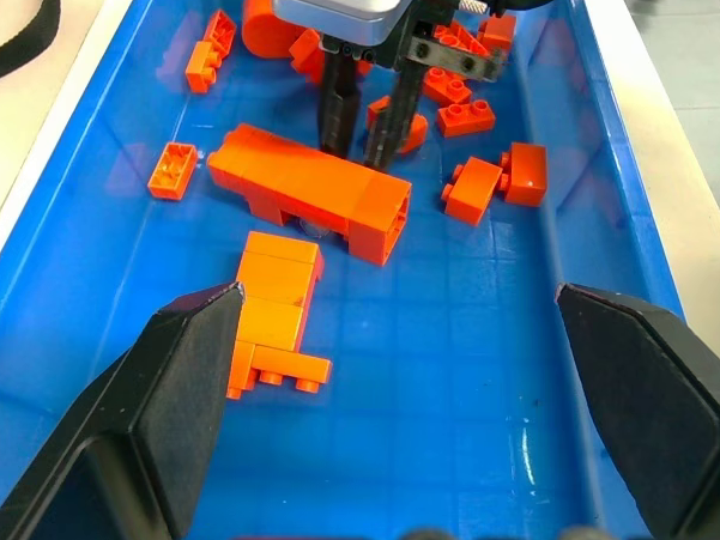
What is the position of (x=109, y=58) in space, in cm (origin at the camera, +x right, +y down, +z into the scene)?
(-11.1, -9.4, 20.9)

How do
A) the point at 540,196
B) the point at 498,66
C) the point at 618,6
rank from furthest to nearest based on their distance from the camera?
the point at 618,6, the point at 540,196, the point at 498,66

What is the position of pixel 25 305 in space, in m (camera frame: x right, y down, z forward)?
(-0.113, 0.012, 0.160)

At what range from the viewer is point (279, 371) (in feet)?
0.574

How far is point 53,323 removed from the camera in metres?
0.173

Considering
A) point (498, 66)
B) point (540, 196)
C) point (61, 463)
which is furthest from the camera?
point (540, 196)

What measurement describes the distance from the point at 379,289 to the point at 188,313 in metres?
0.141

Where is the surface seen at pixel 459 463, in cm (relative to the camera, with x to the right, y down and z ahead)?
(3.7, 7.3, 17.6)

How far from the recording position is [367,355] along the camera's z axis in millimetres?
198

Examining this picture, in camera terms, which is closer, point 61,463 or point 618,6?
point 61,463

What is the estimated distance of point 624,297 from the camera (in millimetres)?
84

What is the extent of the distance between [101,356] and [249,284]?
0.071m

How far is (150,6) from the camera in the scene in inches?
9.17

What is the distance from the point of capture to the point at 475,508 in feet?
0.554

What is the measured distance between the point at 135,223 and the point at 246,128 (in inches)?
2.70

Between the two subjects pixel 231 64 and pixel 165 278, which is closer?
pixel 165 278

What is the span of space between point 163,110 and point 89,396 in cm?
22.0

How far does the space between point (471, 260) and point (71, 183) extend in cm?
16.9

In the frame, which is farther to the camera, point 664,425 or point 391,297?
point 391,297

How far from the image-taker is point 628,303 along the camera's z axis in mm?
80

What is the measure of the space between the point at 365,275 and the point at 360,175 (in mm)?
45

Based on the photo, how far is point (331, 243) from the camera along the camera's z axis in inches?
8.87

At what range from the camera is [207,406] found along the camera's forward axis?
8.0cm
